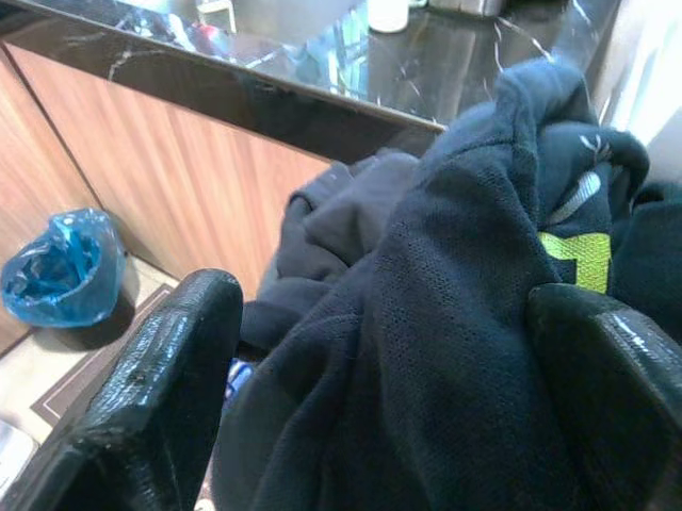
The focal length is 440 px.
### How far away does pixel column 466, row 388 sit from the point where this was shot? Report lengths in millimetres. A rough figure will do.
around 84mm

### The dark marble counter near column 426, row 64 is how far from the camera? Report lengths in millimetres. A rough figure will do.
around 506mm

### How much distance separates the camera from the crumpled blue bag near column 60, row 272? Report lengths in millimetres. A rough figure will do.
around 1053mm

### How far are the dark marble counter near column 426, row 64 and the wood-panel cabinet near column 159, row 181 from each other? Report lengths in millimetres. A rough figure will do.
around 577mm

